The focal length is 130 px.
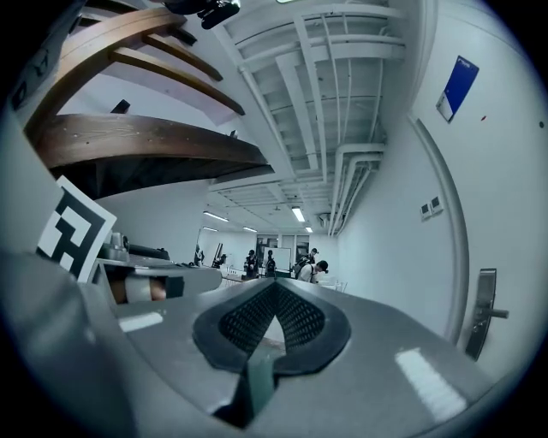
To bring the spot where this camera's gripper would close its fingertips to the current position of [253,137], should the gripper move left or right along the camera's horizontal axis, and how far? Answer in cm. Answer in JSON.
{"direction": "left", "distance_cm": 23.5}

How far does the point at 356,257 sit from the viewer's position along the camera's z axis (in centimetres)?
219.0

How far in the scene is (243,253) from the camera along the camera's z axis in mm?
4238

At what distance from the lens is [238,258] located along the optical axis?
13.909 feet

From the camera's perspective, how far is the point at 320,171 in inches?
65.98

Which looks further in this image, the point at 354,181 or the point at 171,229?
the point at 354,181

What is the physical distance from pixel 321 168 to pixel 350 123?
67.9 centimetres

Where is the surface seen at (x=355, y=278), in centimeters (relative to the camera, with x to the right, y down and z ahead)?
(151.2, 121.7, 211.8)

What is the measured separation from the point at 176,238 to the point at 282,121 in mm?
1974

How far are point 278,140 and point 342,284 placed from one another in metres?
3.64

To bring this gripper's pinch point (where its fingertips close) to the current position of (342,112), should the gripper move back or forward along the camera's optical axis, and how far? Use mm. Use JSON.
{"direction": "forward", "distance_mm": 792}

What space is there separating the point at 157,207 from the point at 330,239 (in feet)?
14.04

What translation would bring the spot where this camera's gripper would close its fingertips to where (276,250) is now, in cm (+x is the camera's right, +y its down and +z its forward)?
(-0.2, 115.9, 428.5)

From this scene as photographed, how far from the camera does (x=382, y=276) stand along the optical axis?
3.583ft

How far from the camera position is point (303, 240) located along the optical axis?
4.28m

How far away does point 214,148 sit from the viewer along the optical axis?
73.3cm

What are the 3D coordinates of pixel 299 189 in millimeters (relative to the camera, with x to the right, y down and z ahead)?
(381, -451, 2186)

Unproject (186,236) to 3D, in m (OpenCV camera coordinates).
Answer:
(-1.343, 0.311, 1.661)

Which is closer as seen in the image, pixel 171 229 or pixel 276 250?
pixel 171 229

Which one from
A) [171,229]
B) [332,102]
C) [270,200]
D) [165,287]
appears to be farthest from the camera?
[270,200]

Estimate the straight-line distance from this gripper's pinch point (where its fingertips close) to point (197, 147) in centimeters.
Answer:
80.4

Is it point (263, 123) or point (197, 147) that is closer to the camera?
point (197, 147)

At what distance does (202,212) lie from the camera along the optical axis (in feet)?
6.57

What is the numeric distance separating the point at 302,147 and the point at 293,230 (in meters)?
2.96

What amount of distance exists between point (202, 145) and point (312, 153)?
3.430 ft

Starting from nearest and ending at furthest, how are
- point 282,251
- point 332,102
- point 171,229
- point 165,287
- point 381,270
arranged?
point 165,287 → point 332,102 → point 381,270 → point 171,229 → point 282,251

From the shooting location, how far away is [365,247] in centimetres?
174.0
